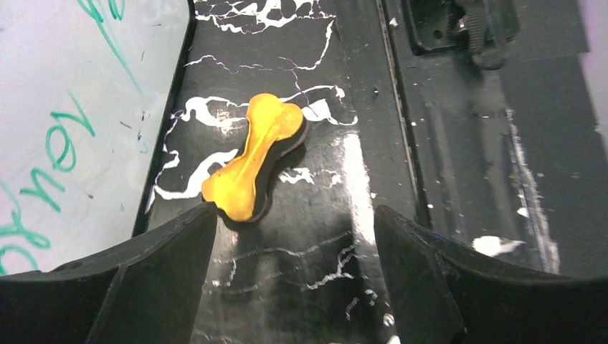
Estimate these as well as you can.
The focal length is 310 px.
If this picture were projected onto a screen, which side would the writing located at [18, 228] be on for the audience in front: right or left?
Left
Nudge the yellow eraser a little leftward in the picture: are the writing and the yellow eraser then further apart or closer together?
Closer together
